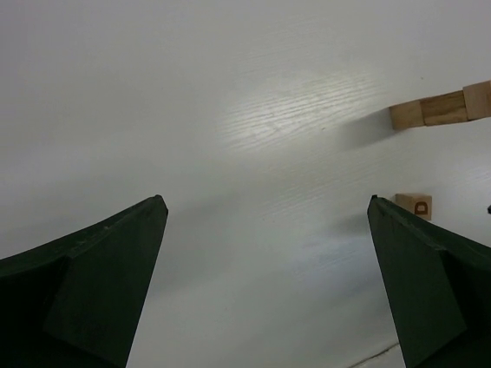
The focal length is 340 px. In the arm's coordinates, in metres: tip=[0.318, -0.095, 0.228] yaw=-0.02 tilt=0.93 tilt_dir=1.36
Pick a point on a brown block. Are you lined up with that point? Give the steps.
Brown block: pixel (444, 109)
Where the gripper would land if it went straight down: (223, 184)
Gap right in the image ≈ 0.203 m
Gap up in the image ≈ 0.073 m
Image right, in the arm's axes = (cos(yaw), sin(yaw)) = (cos(-0.02), sin(-0.02)) = (1.000, -0.020)
Image up, in the arm's axes = (-sin(yaw), cos(yaw)) = (0.020, 1.000)
Move = gap right × image right + gap up × image up = 0.203 × (1.000, -0.020) + 0.073 × (0.020, 1.000) = (0.204, 0.069) m
Goal = tip + move = (0.318, -0.095) + (0.204, 0.069) = (0.522, -0.026) m
Distance to move = √(0.204² + 0.069²) = 0.215 m
Lined up (within 0.02 m)? 0.215 ≥ 0.02, so no
